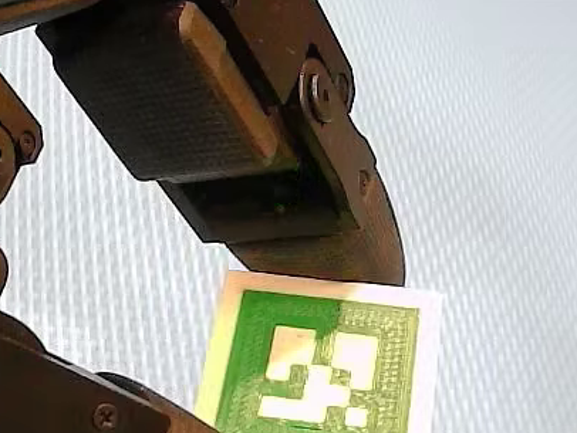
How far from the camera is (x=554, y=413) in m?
0.304

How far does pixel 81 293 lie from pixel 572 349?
17.2cm

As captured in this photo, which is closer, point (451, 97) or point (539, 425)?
point (539, 425)

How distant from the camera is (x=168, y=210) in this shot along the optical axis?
302mm

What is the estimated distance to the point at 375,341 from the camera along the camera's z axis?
0.135m

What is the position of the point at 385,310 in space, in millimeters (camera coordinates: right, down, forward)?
(14, 13, 137)

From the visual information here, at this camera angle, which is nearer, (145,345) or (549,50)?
(145,345)

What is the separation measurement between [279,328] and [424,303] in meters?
0.021

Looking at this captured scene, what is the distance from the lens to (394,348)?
134 mm

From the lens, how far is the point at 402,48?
41.6 centimetres

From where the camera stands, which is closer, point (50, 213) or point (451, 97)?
point (50, 213)

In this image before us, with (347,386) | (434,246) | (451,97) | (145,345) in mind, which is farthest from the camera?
(451,97)

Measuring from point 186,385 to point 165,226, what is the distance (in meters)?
0.057

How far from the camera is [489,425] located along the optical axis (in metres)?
0.291

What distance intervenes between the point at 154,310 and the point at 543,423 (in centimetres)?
13.1

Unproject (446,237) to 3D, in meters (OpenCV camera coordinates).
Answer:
(0.057, 0.007, 0.342)

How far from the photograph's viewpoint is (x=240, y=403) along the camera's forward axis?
0.130 m

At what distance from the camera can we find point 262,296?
14.0cm

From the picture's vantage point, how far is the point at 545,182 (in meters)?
0.388

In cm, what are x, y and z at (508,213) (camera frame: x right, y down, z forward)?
(8.5, -0.2, 36.5)

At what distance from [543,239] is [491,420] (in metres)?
0.096

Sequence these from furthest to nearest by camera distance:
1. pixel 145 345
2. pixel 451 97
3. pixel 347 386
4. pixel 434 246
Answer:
pixel 451 97 → pixel 434 246 → pixel 145 345 → pixel 347 386

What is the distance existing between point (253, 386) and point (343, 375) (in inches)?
0.49
